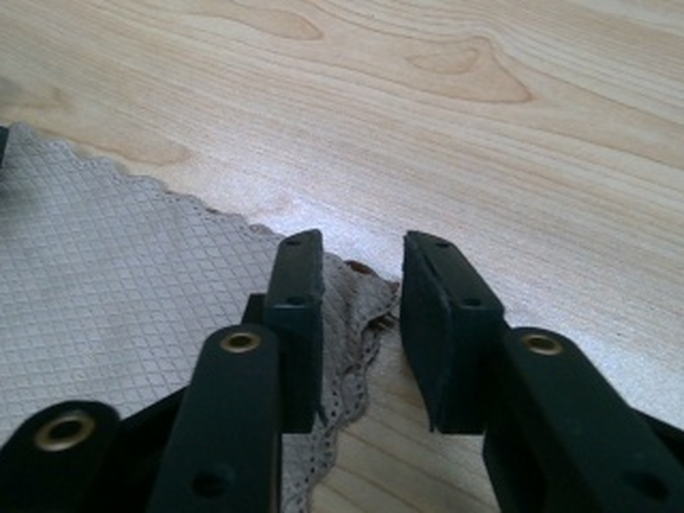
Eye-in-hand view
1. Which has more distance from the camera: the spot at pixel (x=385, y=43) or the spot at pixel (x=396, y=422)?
The spot at pixel (x=385, y=43) is the farther one.
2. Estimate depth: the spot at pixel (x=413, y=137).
The depth is 0.131 meters.
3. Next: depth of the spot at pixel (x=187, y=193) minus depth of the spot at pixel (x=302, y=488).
Around 0.029 meters deeper.
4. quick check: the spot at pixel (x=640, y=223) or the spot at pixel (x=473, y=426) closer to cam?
The closer one is the spot at pixel (x=473, y=426).
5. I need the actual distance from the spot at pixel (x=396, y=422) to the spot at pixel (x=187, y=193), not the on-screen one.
Somewhere around 0.081 meters.
